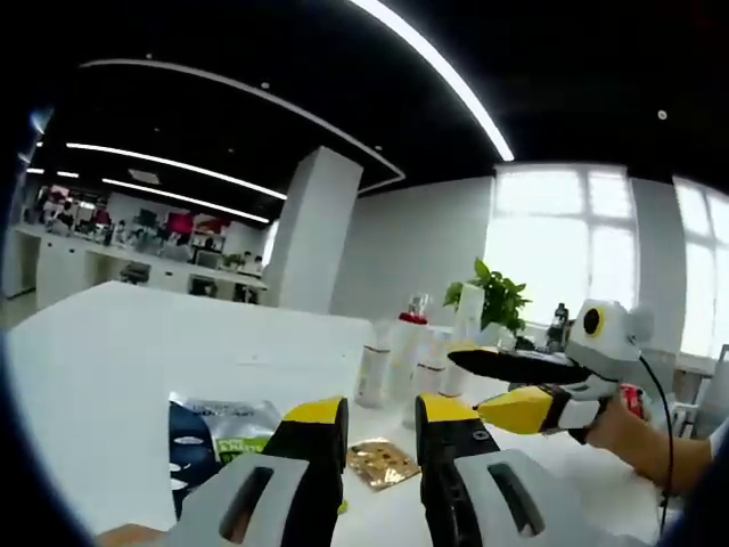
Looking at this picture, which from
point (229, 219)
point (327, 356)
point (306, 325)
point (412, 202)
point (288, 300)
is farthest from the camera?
point (229, 219)

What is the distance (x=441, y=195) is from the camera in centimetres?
298.6

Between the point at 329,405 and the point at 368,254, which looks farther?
the point at 368,254

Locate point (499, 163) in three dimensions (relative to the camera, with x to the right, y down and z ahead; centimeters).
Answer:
(153.6, -151.4, 242.1)

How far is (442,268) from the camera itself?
280.5 cm

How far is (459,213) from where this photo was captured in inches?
108.45

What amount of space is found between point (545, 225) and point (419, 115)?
177.3 centimetres

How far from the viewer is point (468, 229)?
2.64 m

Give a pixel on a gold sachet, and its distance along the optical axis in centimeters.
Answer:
(382,465), 17.2 centimeters

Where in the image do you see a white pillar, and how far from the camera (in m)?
[308, 234], 2.898 m

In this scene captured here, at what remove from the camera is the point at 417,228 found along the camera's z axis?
3.17 m

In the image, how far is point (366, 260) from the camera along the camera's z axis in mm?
3730

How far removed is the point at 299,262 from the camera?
2.87 metres

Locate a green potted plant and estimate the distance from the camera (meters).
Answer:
[492, 299], 0.893 meters

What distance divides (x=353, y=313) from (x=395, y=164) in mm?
2312

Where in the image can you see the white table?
[114, 353]

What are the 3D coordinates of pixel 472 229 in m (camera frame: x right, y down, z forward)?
(1.132, -0.658, 2.611)

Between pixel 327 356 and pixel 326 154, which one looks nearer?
pixel 327 356

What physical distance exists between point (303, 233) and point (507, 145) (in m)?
2.54

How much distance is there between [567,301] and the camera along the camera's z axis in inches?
69.43

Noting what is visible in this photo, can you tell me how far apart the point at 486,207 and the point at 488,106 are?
3.922 ft
